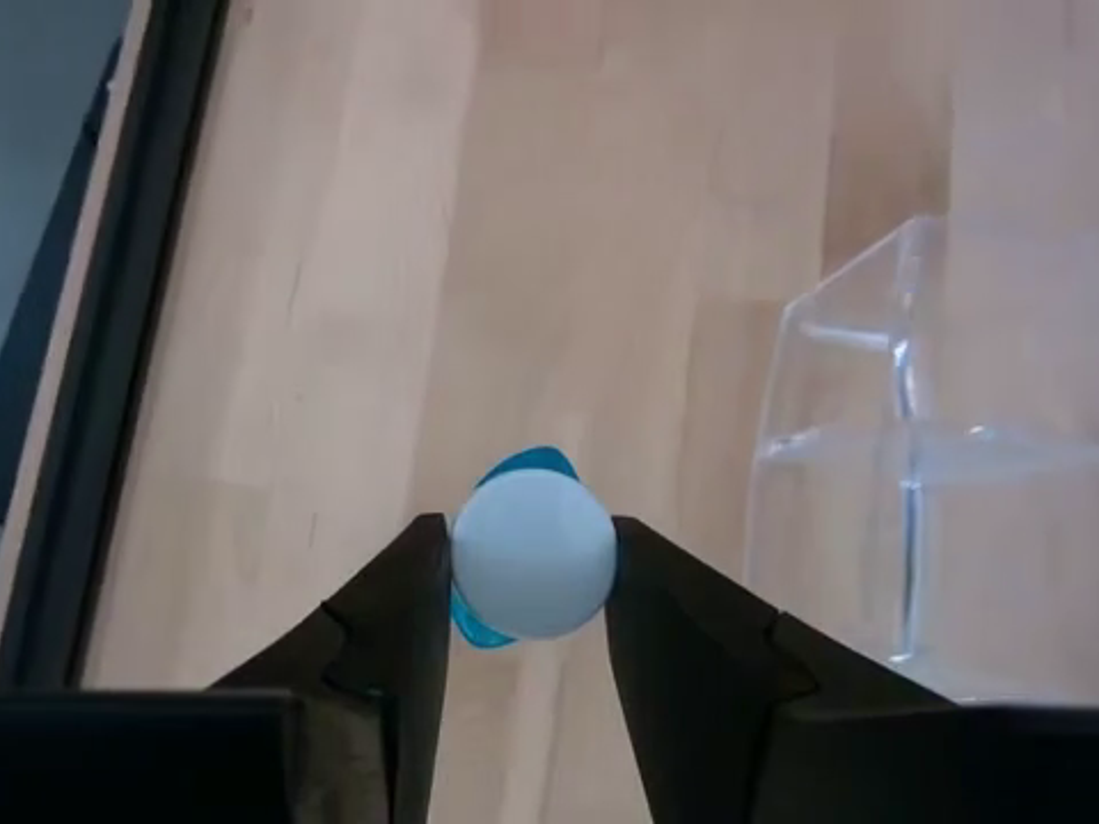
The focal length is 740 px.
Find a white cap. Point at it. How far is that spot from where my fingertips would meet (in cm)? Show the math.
Where the fingertips would meet: at (524, 549), depth ≈ 11.0 cm
White cap: at (532, 552), depth ≈ 9.7 cm
Ahead = object depth − fingertip depth = 9.7 − 11.0 = -1.3 cm
Right of the fingertips ≈ 0.0 cm
Down from the fingertips ≈ -0.2 cm
Total distance = √(ahead² + right² + down²) = √((-1.3)² + 0.0² + (-0.2)²) = 1.3 cm
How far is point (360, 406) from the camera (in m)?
0.26
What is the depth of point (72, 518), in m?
0.24
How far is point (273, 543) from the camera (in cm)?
25.4
